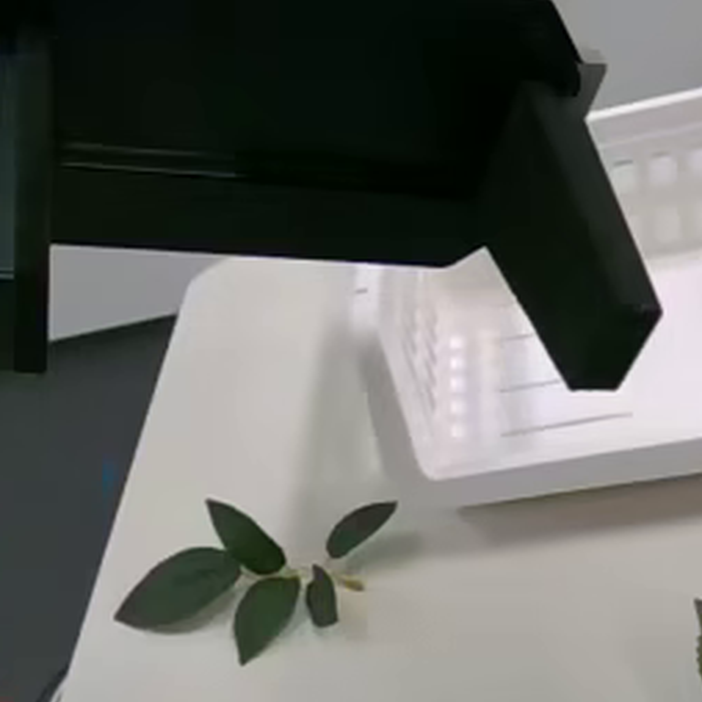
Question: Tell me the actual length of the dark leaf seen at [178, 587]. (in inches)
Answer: 2.6

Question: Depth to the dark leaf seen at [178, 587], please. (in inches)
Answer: 23.3

